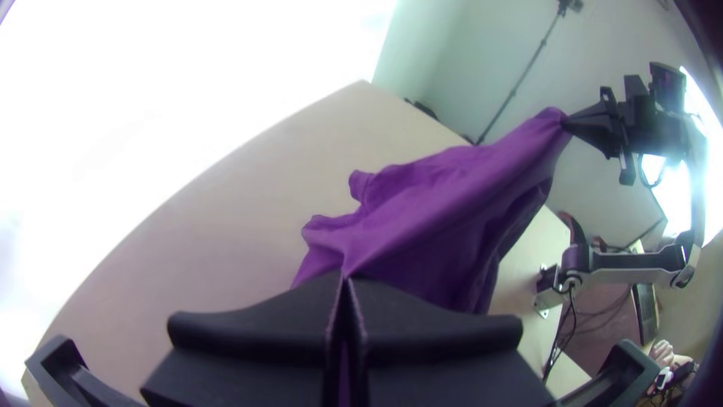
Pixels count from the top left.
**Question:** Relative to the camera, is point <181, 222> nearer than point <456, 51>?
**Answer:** yes

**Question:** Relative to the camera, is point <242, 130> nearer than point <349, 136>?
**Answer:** no

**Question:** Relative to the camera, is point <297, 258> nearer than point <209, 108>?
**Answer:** yes

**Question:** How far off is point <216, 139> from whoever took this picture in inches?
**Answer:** 21.3

